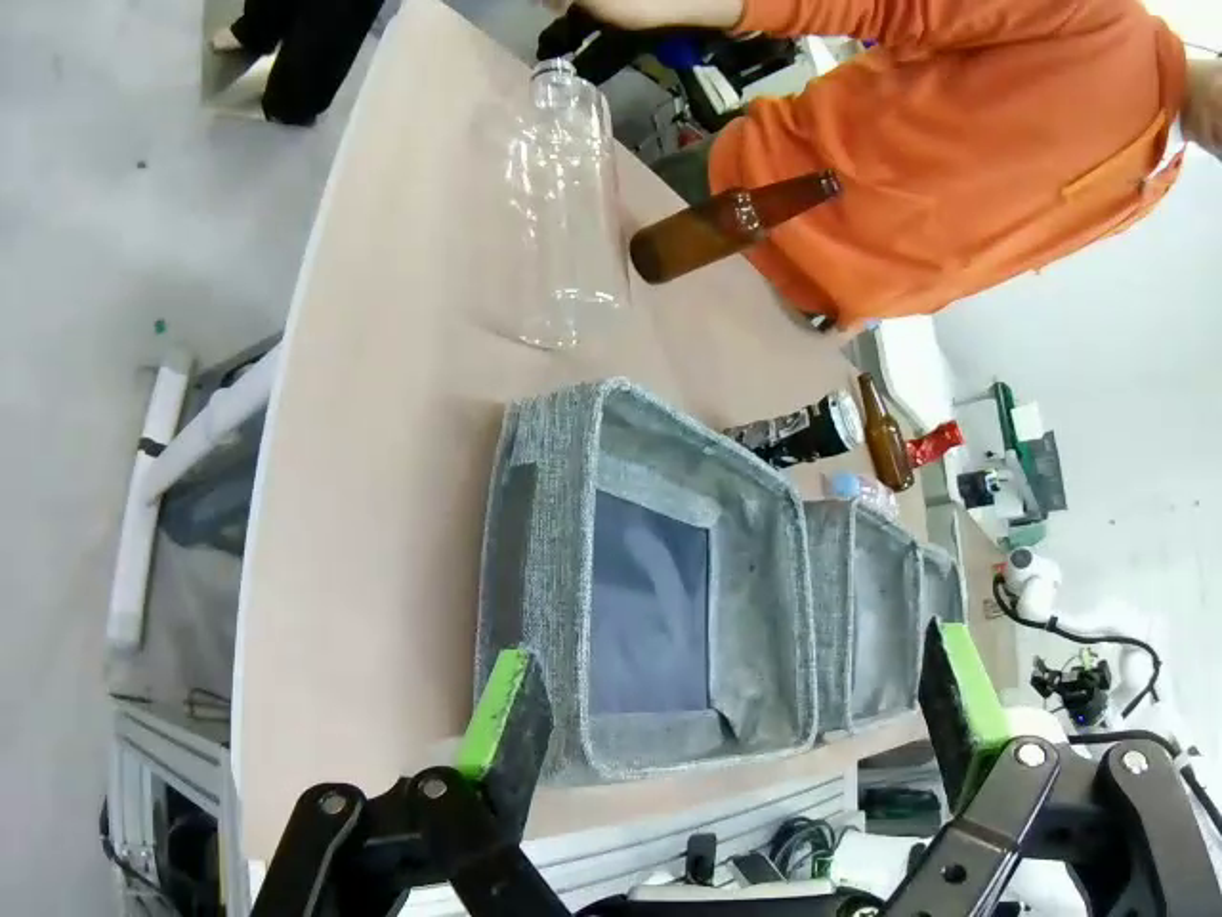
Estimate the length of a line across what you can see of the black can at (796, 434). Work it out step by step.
True size ~ 4.3 cm
Edge pixels: (789, 415), (805, 460)
Size in the image = sqrt((805 - 789)**2 + (460 - 415)**2) = 48 px
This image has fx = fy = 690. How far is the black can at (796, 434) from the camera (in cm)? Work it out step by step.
Distance from the camera = focal length * true size / size in the image = 690 * 4.3 / 48 = 61.8 cm
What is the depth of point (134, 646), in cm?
88.1
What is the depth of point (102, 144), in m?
0.942
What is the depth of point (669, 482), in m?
0.541
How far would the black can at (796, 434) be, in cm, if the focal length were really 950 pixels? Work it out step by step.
Distance from the camera = focal length * true size / size in the image = 950 * 4.3 / 48 = 85.1 cm
